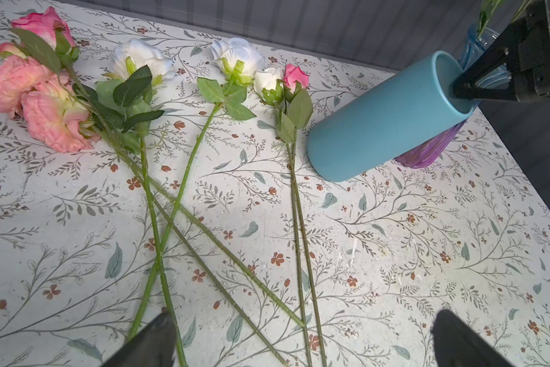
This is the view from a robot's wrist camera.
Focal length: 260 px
Is the pink rose near column 14, row 77 closer to the image's left edge than to its right edge? -> Yes
With y measured upward from the image's bottom edge, which of the green stem near column 292, row 157 or the pink rose near column 14, row 77 comes first when sorting by y ascending? -> The green stem
A list of the two items meant to run from right to left was accidentally written left to right. Which item heads that mistaken list, the pink rose near column 14, row 77 or the green stem near column 292, row 157? -> The pink rose
